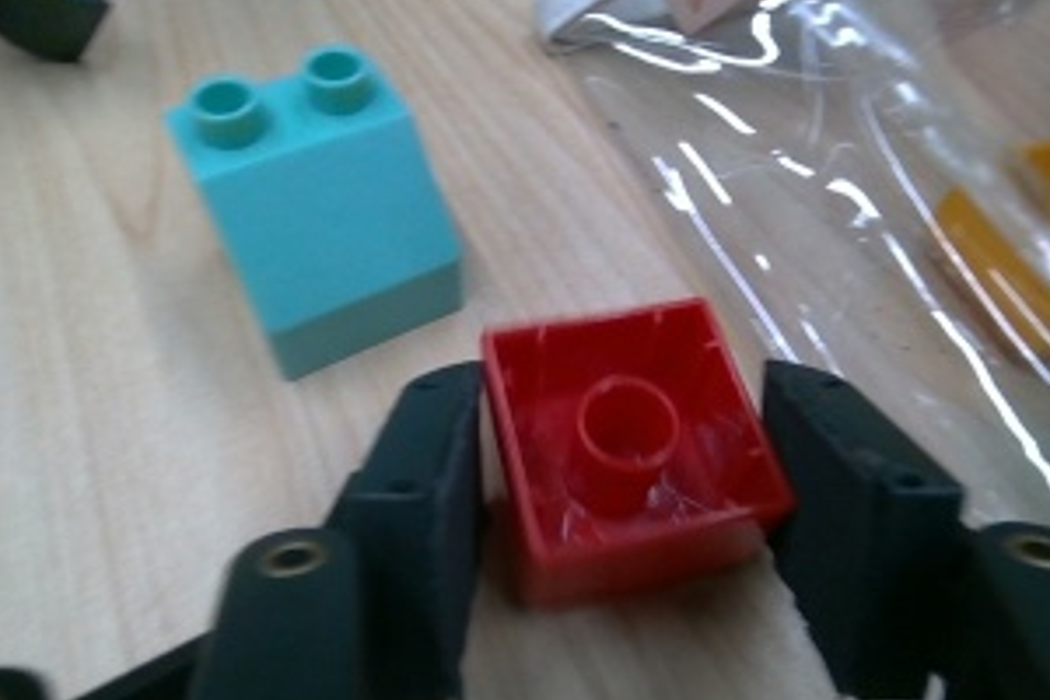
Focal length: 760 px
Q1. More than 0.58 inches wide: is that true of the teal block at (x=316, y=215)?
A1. yes

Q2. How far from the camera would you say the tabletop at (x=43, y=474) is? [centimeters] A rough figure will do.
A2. 11 centimeters

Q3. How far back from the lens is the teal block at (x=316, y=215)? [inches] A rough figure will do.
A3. 4 inches

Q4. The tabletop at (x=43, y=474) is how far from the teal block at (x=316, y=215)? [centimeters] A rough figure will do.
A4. 5 centimeters

